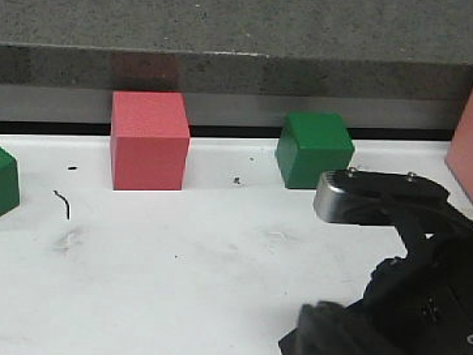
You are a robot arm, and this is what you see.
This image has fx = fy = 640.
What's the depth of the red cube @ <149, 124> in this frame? approx. 0.516 m
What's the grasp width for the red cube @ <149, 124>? approx. 0.061 m
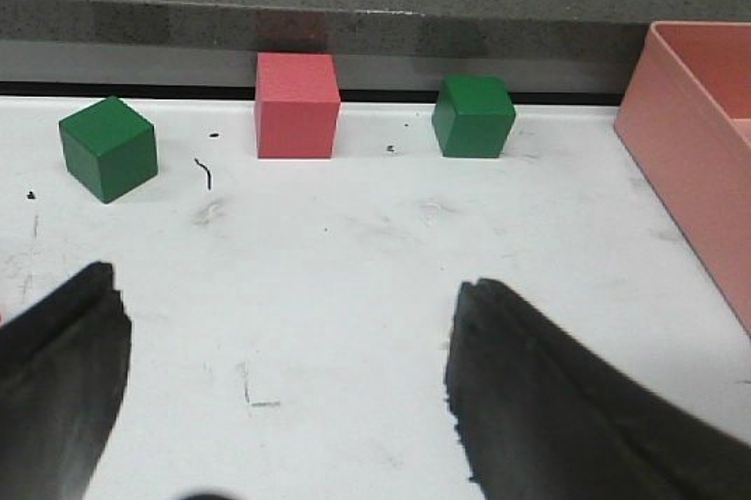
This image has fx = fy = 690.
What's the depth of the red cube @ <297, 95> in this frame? approx. 0.510 m
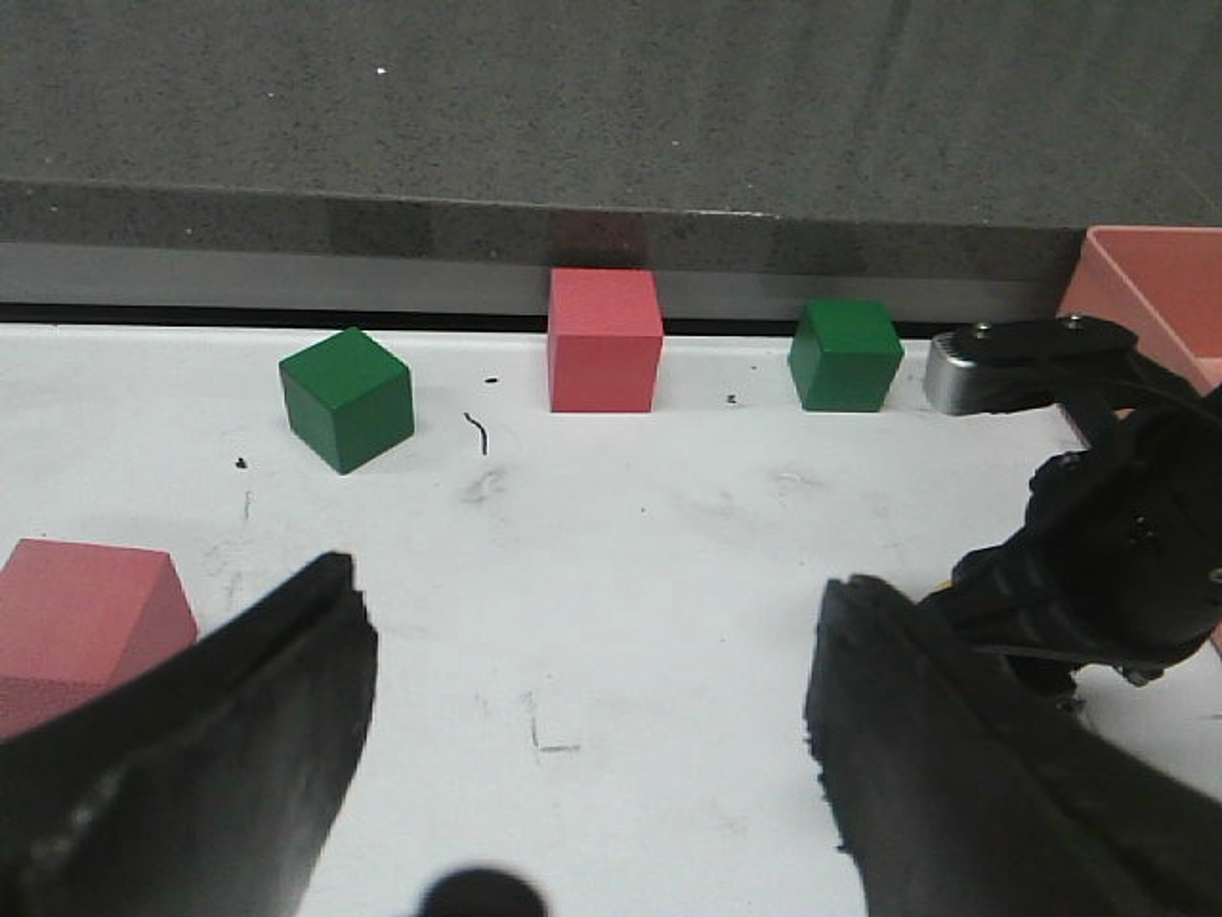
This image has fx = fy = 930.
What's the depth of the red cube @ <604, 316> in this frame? approx. 0.517 m
